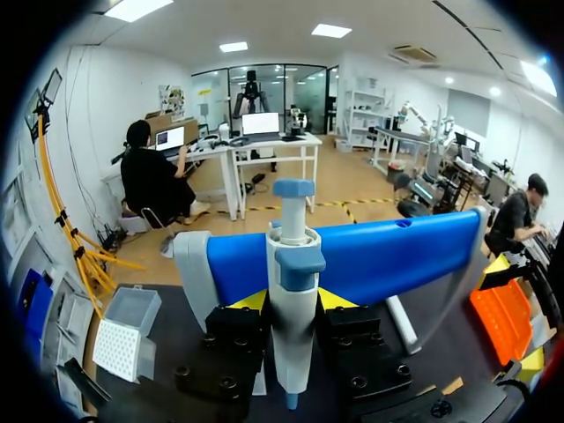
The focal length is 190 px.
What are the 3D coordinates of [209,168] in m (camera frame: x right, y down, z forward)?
(-1.465, -0.931, 3.039)

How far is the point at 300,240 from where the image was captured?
8.2 cm

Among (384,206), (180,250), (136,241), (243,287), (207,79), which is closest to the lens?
(180,250)

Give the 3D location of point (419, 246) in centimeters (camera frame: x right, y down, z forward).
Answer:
(9.8, 2.0, 11.9)

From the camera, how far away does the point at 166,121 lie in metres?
2.483

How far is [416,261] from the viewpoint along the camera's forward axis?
0.406 ft

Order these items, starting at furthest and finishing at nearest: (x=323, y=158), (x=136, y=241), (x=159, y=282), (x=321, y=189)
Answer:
(x=323, y=158)
(x=321, y=189)
(x=136, y=241)
(x=159, y=282)

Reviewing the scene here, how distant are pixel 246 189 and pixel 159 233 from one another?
3.936ft

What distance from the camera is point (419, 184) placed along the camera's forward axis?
215.7 cm

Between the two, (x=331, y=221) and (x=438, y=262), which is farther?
(x=331, y=221)

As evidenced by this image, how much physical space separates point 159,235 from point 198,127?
2.400 m

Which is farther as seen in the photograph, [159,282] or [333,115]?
[333,115]

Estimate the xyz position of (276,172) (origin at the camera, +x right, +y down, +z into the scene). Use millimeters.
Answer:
(-232, -758, 2863)

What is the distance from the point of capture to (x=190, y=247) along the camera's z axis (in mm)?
94

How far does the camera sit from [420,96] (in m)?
3.355

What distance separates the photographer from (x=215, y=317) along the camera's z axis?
0.073 m

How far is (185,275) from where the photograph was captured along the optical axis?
0.312 ft

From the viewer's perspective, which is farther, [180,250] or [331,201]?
[331,201]

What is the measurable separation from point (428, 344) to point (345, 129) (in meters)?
4.552

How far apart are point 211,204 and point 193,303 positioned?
220.3 centimetres

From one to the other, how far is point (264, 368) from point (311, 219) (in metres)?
1.660

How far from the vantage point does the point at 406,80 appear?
312.4 cm

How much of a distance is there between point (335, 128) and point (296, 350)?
225.32 inches
